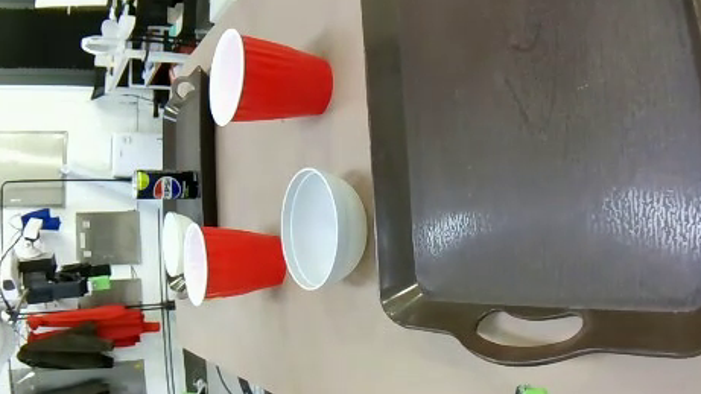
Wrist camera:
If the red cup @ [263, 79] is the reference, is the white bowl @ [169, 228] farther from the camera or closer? Farther.
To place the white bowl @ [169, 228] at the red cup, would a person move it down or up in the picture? Up.
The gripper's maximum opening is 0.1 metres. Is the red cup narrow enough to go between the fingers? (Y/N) Y.
